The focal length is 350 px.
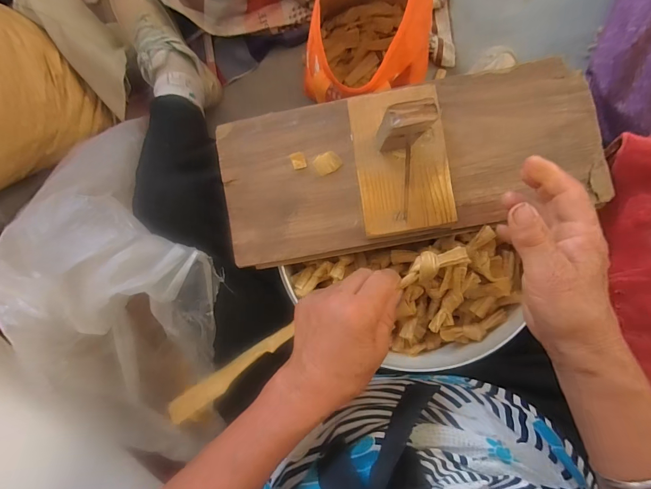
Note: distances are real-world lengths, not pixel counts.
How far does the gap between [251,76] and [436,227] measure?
0.559 metres

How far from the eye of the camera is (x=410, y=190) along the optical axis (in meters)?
0.347

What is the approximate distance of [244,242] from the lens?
14.92 inches

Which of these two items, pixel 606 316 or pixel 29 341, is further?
pixel 29 341

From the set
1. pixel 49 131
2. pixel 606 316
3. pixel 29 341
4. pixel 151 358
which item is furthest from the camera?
pixel 49 131

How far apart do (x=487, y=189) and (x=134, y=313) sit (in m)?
0.484

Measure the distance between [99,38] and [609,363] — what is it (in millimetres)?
833

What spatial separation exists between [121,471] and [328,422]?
29.7 centimetres

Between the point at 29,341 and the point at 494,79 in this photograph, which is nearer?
the point at 494,79

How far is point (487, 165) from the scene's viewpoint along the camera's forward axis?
0.366 metres

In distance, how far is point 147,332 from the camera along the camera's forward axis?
51.9 cm

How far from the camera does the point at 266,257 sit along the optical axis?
376 mm

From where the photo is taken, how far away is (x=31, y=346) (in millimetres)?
403

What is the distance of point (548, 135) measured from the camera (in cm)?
35.5

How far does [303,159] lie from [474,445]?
11.84 inches

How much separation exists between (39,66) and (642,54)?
0.940 metres

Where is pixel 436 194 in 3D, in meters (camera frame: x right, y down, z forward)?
(0.108, -0.049, 0.346)

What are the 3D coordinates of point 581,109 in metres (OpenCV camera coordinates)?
(0.249, -0.131, 0.345)

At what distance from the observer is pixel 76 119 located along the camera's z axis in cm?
67.5

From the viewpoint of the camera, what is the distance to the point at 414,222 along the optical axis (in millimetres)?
347

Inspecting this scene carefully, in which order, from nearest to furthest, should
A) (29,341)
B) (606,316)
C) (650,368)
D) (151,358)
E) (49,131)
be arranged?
1. (606,316)
2. (650,368)
3. (29,341)
4. (151,358)
5. (49,131)

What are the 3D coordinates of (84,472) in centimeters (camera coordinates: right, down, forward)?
(-28.5, 27.0, 42.0)

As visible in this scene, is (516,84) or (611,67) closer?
(516,84)
